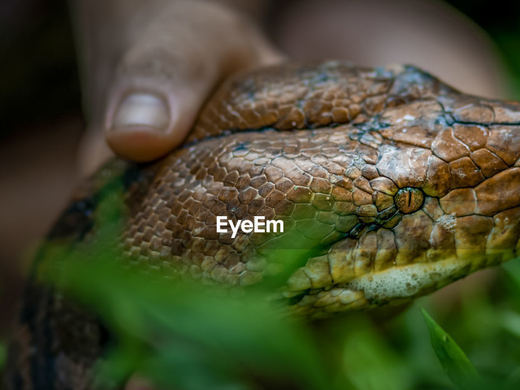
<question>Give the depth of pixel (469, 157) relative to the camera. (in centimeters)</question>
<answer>roughly 20.2 centimeters</answer>
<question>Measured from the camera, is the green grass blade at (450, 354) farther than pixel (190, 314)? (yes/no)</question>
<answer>yes</answer>
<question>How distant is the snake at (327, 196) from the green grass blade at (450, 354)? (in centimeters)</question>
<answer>roughly 5.2 centimeters</answer>
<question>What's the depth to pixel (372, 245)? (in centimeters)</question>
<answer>roughly 20.3 centimeters</answer>
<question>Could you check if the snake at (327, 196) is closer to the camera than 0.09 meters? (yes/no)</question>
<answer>no</answer>
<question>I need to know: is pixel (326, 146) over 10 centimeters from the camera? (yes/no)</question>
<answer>yes</answer>
